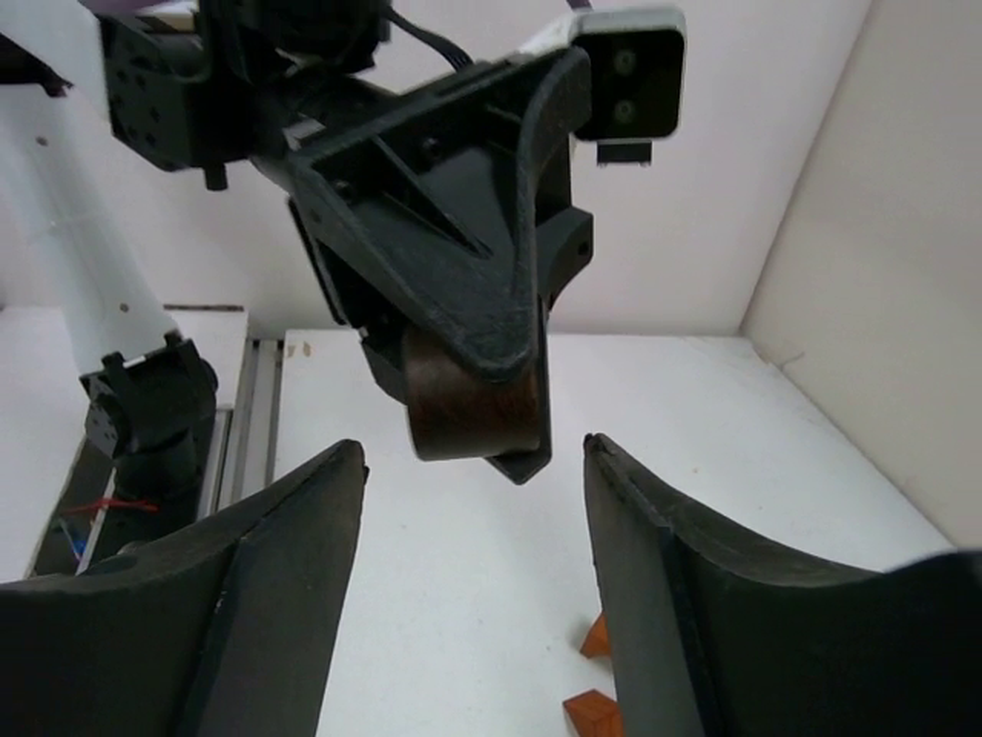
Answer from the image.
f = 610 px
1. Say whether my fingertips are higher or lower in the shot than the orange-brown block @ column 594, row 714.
higher
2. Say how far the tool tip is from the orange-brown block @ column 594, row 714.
0.351 m
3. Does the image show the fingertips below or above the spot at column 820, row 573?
above
